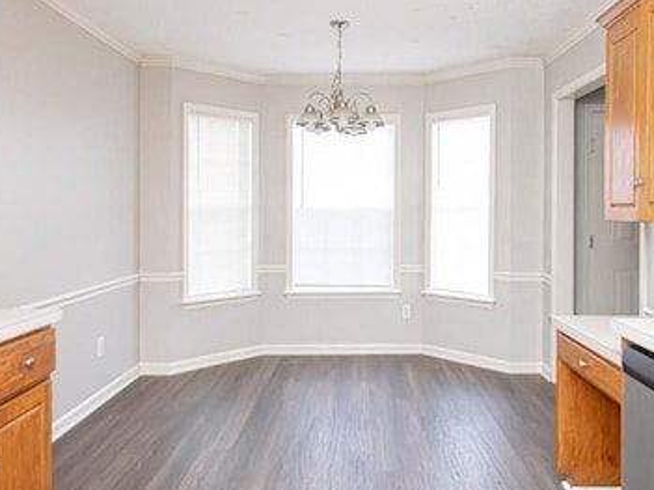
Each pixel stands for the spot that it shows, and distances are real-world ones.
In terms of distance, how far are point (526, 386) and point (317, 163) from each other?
8.61 ft

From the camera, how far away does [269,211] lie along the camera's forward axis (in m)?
5.22

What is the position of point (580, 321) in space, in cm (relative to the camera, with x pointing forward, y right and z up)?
(269, 125, -37)

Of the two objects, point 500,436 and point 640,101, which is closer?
point 640,101

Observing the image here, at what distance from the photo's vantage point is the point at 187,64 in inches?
182

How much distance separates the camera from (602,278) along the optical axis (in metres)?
4.38

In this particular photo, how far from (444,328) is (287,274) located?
1.52m

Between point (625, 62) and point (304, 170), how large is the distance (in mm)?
3174

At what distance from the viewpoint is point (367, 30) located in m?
3.75

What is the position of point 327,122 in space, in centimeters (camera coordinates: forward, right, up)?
(408, 1, 91)

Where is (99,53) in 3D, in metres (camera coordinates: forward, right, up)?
(3.91, -1.57, 1.34)

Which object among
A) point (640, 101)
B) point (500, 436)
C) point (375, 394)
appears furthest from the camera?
point (375, 394)

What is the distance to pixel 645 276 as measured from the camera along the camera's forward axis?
9.84 ft

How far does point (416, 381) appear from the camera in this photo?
14.6 feet

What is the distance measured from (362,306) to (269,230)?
1.13 metres

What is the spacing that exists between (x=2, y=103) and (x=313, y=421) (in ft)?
8.31

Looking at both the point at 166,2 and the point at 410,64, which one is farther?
the point at 410,64

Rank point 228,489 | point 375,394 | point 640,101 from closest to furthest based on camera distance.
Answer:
point 640,101 → point 228,489 → point 375,394

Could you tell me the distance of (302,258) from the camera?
528cm

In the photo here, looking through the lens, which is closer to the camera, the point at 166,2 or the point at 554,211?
the point at 166,2

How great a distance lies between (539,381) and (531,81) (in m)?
2.42

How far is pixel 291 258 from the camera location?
5.27m

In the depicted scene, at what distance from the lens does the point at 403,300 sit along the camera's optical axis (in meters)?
5.23
